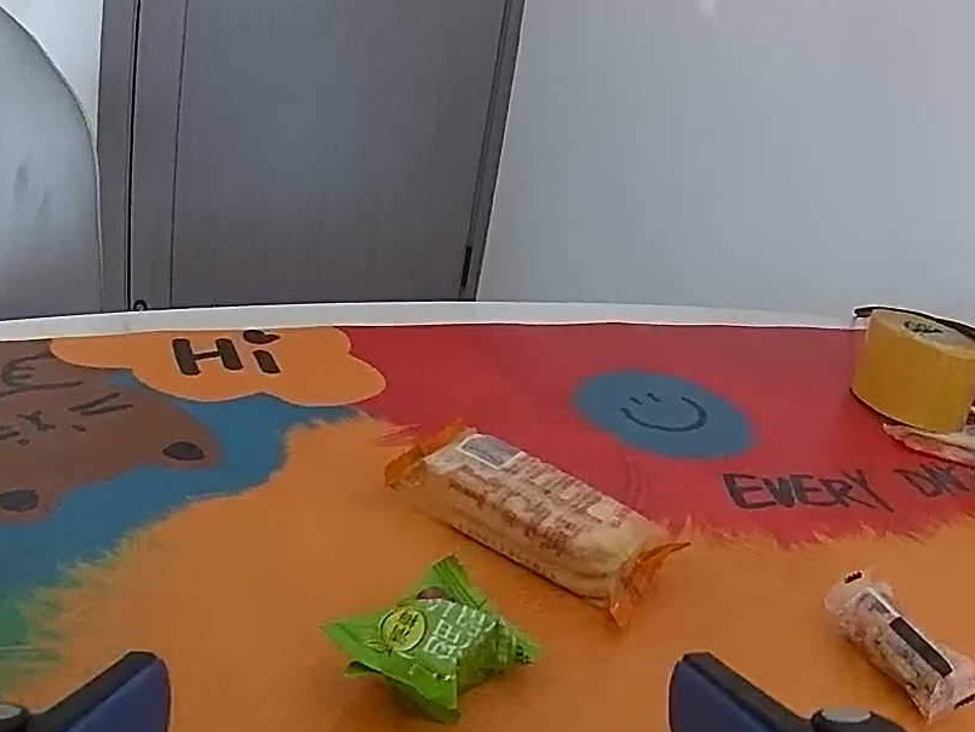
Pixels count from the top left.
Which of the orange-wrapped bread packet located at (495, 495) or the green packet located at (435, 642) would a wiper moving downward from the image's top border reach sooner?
The orange-wrapped bread packet

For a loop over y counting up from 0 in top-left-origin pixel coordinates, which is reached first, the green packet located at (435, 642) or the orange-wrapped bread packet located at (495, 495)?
The orange-wrapped bread packet

